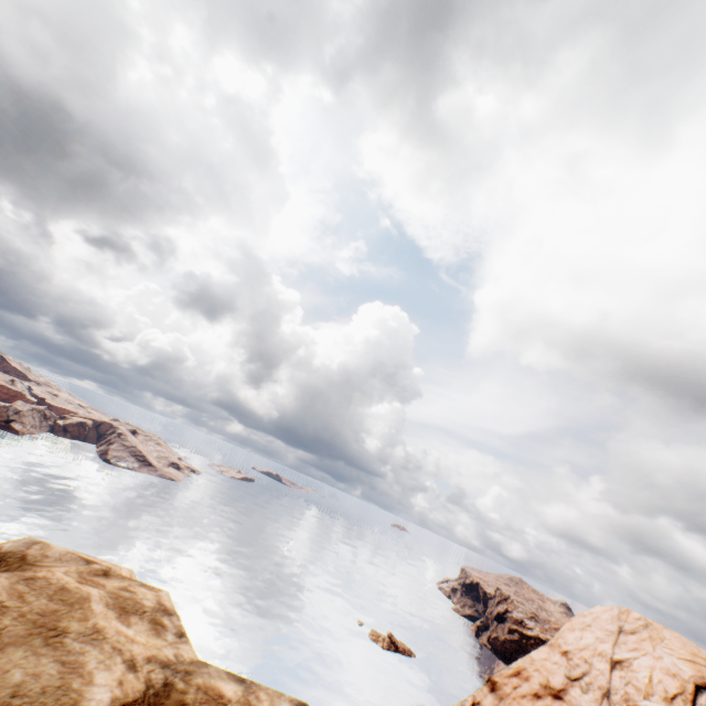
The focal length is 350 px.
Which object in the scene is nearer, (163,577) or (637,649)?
(637,649)

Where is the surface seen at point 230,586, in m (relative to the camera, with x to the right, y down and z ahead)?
(-25.28, 47.96, 72.56)

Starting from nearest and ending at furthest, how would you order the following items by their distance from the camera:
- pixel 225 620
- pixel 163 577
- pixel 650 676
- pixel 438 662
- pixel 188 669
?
1. pixel 188 669
2. pixel 650 676
3. pixel 225 620
4. pixel 163 577
5. pixel 438 662

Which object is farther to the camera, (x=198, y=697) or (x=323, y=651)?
(x=323, y=651)

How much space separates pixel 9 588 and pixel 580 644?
66.8m

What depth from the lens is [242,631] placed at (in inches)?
2303

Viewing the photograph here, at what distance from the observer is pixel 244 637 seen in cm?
5725

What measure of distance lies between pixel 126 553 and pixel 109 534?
832cm

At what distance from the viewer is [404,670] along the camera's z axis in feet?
224

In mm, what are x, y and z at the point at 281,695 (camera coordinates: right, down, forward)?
(-586, 2822, 2908)

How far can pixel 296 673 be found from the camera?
176 feet

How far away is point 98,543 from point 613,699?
272 feet

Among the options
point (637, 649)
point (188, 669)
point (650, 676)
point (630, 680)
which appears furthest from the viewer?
point (637, 649)

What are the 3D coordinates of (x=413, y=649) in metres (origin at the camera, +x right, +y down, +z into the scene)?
(13.44, 66.23, 78.94)

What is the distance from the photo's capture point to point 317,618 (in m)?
74.6

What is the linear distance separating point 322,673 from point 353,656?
11322 millimetres

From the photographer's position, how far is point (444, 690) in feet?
219

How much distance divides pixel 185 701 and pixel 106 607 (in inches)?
48.4

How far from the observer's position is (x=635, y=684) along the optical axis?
126 ft

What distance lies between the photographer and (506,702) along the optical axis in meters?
48.2

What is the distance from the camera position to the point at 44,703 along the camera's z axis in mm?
2209

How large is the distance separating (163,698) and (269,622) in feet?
260

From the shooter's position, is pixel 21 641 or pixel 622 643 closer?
pixel 21 641
